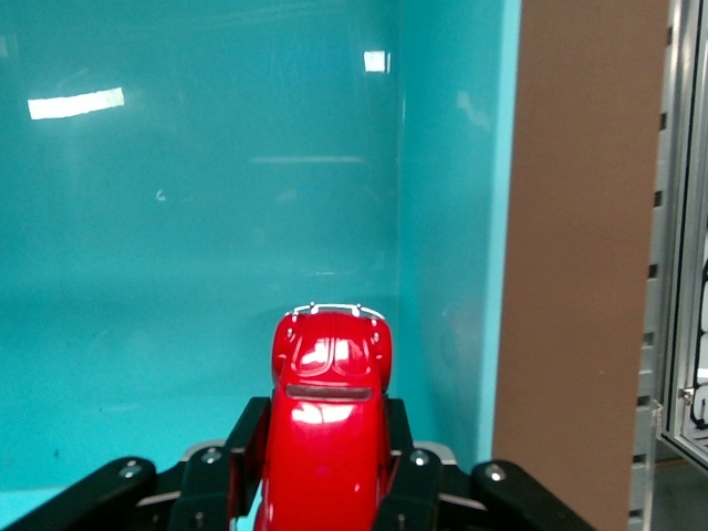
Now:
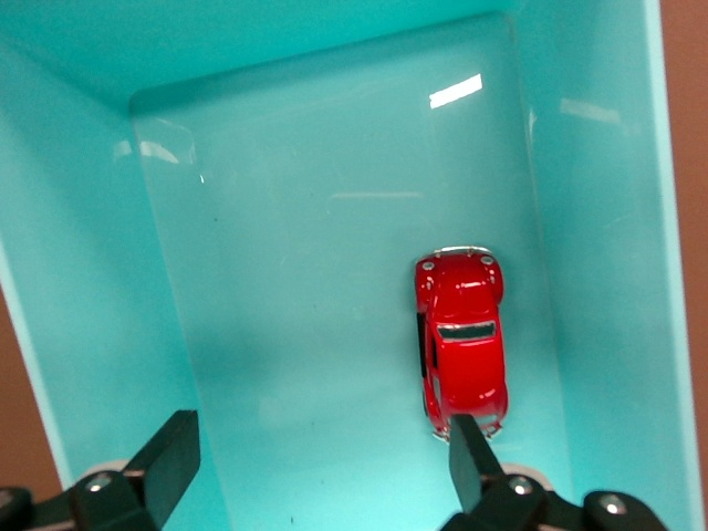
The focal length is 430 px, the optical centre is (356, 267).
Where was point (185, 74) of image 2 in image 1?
out of view
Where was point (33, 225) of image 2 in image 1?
out of view
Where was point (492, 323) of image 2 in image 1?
moved
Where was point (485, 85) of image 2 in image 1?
out of view
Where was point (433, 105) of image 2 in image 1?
out of view
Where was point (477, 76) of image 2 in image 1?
out of view
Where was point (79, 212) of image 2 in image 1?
out of view
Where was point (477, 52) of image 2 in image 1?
out of view
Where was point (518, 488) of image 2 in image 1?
on the gripper
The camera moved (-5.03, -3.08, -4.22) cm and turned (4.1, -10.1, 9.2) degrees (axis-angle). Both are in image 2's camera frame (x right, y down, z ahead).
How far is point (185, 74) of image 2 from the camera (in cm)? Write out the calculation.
In image 1: out of view, so can't triangulate
Depth by eye: about 23.8 cm
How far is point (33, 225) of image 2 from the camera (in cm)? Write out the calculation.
In image 1: out of view, so can't triangulate
Depth by eye: about 17.9 cm
